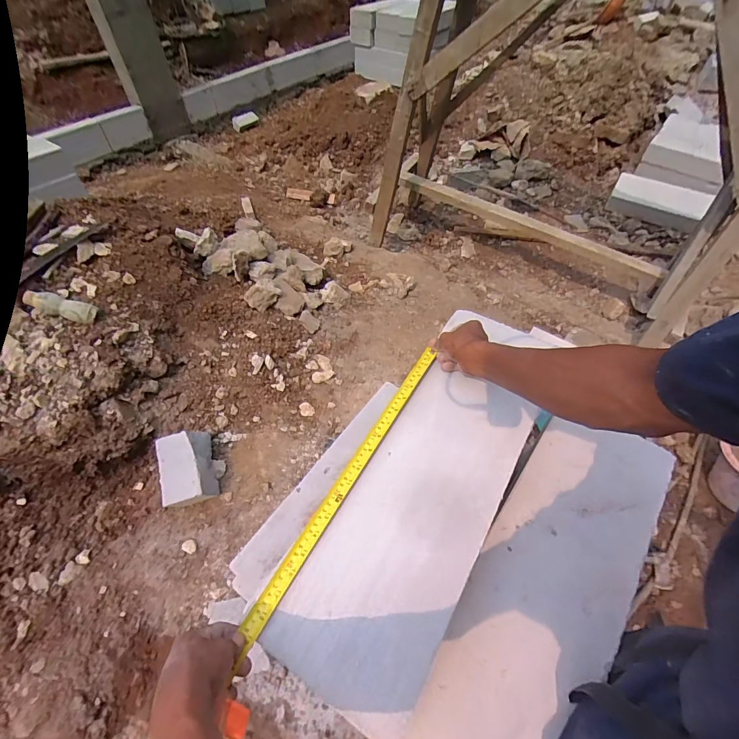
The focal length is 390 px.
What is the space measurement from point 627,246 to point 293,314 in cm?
165.3

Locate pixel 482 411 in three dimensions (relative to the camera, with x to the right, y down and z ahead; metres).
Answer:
(0.172, 0.064, 0.592)

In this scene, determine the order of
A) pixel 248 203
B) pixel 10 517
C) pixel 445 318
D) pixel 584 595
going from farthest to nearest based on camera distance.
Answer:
1. pixel 248 203
2. pixel 445 318
3. pixel 10 517
4. pixel 584 595

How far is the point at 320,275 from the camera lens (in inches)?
62.15

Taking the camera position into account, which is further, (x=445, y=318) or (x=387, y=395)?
(x=445, y=318)

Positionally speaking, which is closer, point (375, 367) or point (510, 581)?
point (510, 581)

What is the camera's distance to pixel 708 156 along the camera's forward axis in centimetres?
200.7

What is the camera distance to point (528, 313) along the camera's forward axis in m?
1.748

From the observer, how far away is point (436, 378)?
62.1 centimetres

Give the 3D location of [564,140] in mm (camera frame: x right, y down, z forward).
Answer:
(1013, -1194, 2037)

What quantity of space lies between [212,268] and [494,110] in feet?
5.868

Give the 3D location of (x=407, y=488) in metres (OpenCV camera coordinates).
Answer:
(0.051, 0.159, 0.525)

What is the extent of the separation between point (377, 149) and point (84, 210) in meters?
1.568

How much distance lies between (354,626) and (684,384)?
1.295ft

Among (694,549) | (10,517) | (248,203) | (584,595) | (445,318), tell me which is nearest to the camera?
(584,595)

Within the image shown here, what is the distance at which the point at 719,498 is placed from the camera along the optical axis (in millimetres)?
1217

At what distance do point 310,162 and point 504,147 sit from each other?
1.108 metres

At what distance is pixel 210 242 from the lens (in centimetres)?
147.7

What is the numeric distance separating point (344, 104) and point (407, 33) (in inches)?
19.42

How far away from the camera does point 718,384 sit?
0.265 meters

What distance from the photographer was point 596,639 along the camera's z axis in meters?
0.501

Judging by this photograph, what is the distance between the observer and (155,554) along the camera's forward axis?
3.365 feet

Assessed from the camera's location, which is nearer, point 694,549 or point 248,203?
point 694,549
